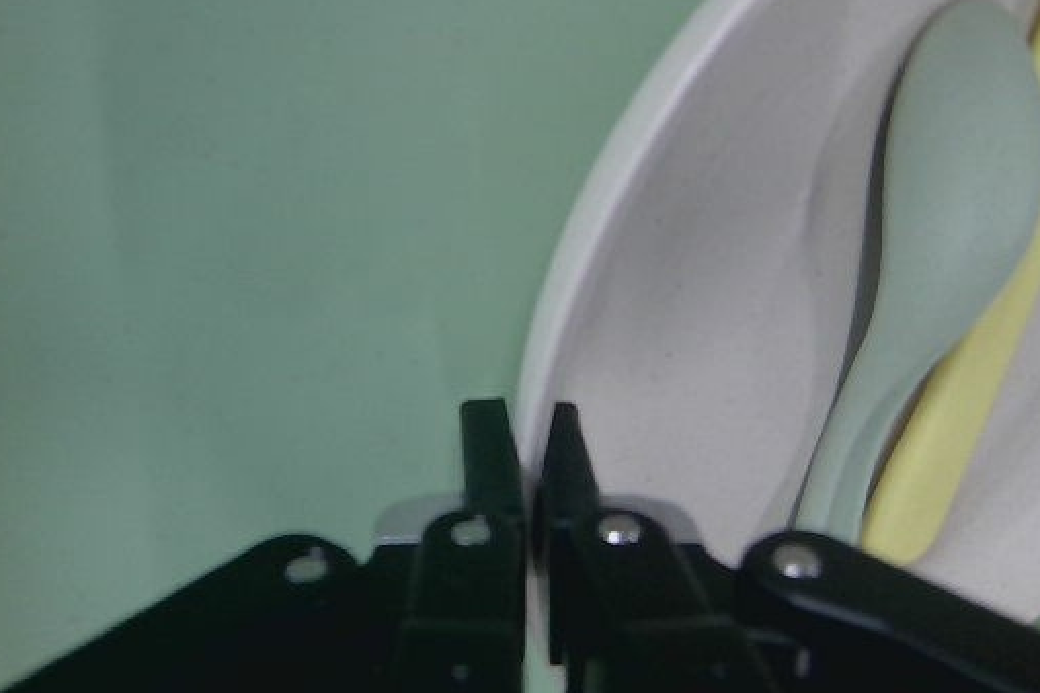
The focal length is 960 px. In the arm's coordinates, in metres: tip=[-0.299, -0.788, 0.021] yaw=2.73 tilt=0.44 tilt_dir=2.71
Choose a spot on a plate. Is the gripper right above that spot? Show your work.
Plate: at (696, 322)
Where the gripper would land: (475, 425)
Gap right in the image ≈ 0.035 m
Gap up in the image ≈ 0.019 m
Image right, in the arm's axes = (cos(yaw), sin(yaw)) = (cos(2.73), sin(2.73)) = (-0.916, 0.400)
Image up, in the arm's axes = (-sin(yaw), cos(yaw)) = (-0.400, -0.916)
Move = gap right × image right + gap up × image up = 0.035 × (-0.916, 0.400) + 0.019 × (-0.400, -0.916) = (-0.040, -0.003) m
New position = tip + move = (-0.299, -0.788) + (-0.040, -0.003) = (-0.339, -0.791) m
Length of the move = √((-0.040)² + (-0.003)²) = 0.040 m
Lined up (within 0.02 m)? 0.040 ≥ 0.02, so no
